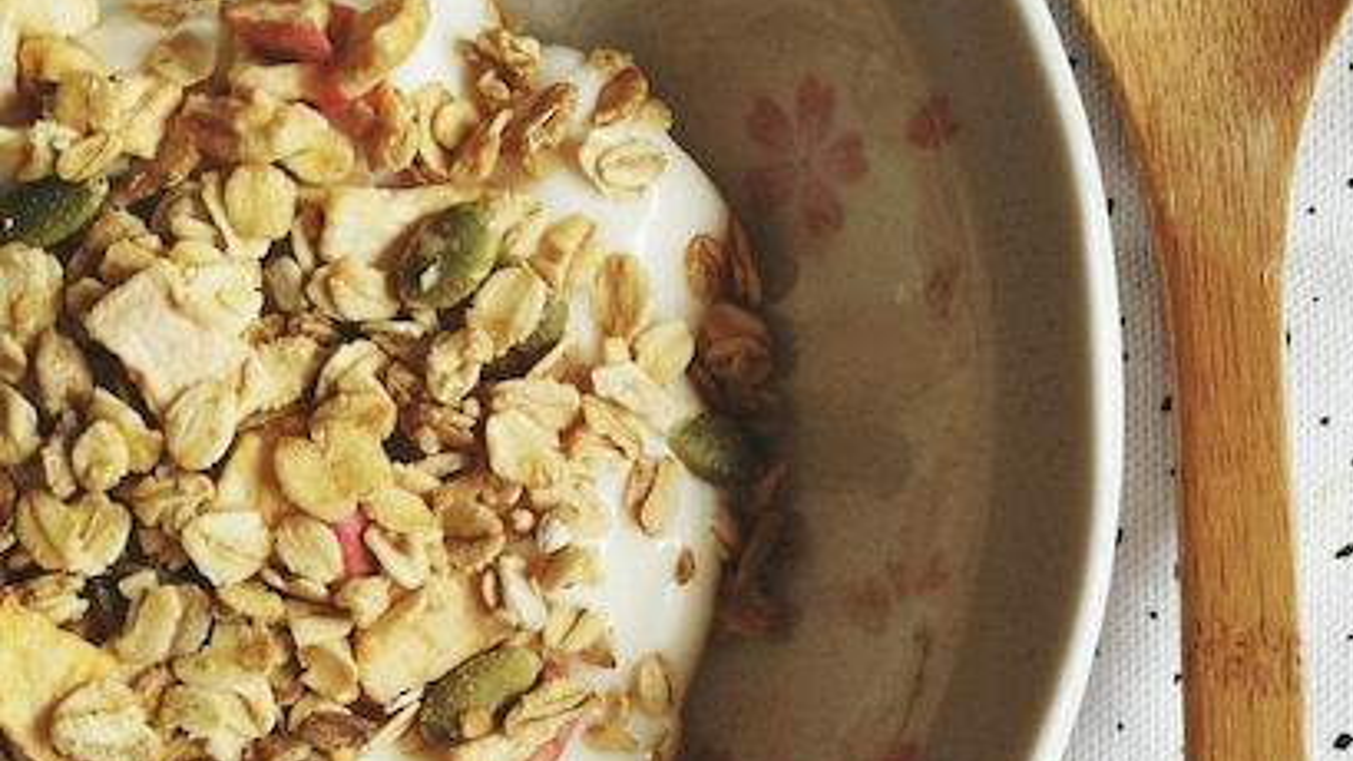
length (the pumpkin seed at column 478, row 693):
11 millimetres
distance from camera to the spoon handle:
277 millimetres
